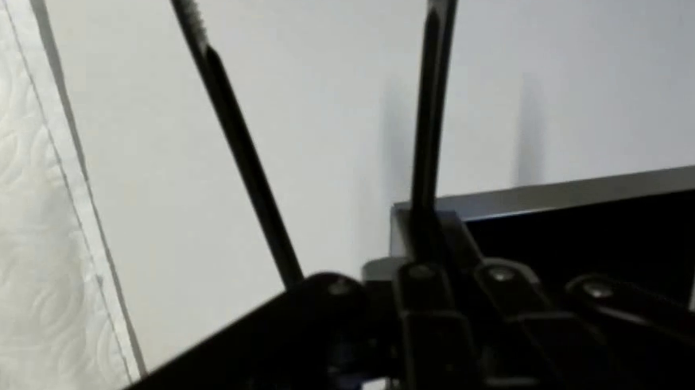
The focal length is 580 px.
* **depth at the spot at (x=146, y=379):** 3.6 in
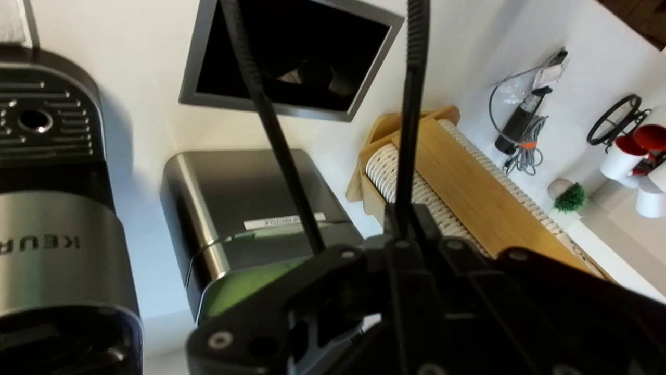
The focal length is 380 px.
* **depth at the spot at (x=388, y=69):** 24.2 in
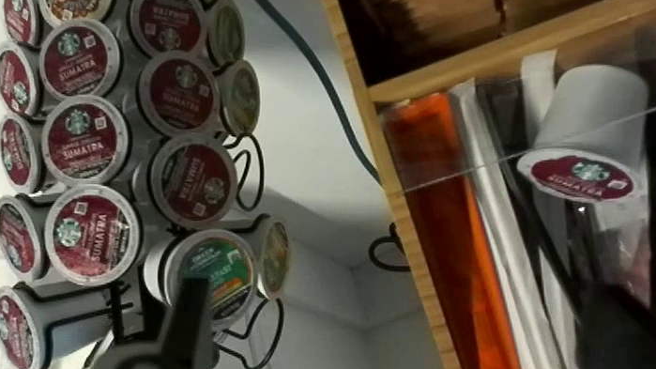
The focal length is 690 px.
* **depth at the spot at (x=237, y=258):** 13.2 in
